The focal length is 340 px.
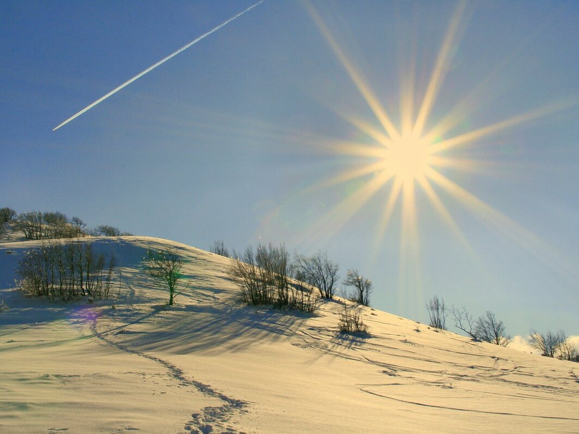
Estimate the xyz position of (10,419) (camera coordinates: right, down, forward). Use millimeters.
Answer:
(-2925, 2125, 3622)

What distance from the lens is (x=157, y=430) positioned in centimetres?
361

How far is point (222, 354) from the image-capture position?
1091 centimetres

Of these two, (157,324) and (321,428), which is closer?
(321,428)

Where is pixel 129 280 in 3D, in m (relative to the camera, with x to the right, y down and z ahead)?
(-11.30, 4.48, 24.35)

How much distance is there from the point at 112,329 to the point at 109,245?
1985cm

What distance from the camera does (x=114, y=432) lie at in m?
3.47

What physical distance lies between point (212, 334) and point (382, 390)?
328 inches

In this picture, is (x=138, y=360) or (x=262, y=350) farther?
(x=262, y=350)

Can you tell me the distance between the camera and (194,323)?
16285 mm

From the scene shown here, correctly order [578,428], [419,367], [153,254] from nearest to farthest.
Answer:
[578,428], [419,367], [153,254]

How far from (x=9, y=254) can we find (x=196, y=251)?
16148mm

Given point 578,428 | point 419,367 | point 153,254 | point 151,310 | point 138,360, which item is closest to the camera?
point 578,428

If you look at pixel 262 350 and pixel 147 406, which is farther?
pixel 262 350

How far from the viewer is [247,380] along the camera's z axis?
700 centimetres

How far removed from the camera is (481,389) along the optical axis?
9.14m

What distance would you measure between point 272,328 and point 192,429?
46.2ft

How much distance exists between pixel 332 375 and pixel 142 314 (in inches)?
454

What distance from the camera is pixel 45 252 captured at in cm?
2155

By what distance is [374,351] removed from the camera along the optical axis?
14.6 m

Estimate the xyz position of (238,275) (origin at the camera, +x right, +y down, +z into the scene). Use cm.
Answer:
(-366, 421, 2451)

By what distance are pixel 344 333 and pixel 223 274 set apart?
1468 cm

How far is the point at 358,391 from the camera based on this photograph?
7.64 m
